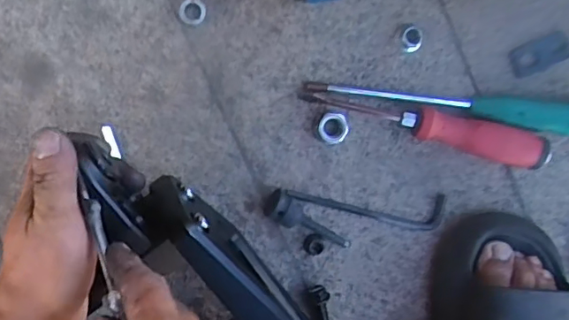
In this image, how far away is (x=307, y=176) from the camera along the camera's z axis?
1.523 ft

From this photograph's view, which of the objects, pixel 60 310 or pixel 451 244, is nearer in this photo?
pixel 60 310

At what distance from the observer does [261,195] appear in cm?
46.3

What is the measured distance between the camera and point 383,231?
477mm

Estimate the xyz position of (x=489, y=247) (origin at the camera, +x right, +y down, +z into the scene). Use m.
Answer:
(0.171, 0.073, 0.469)

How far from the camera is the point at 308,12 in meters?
0.452

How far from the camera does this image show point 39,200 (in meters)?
0.300

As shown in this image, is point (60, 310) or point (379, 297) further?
point (379, 297)

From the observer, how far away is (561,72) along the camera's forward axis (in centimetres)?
48.4

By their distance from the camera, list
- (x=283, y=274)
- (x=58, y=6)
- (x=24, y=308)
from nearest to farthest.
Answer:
1. (x=24, y=308)
2. (x=58, y=6)
3. (x=283, y=274)

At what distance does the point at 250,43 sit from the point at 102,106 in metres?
0.127

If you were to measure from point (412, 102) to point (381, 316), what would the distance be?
185mm

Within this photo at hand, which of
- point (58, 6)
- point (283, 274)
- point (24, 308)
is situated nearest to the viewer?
point (24, 308)

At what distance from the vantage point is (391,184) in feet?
1.556

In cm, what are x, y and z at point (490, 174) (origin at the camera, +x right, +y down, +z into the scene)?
(17.9, 1.3, 48.5)

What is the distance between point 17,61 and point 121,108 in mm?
84

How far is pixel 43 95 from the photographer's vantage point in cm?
43.4

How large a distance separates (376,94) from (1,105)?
0.295 metres

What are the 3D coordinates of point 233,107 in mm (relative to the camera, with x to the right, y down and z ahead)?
(-41, -43, 453)

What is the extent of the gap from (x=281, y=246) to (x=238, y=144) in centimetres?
9.2

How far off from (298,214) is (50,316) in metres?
0.205

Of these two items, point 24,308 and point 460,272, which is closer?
point 24,308

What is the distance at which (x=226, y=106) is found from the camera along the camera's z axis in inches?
17.81
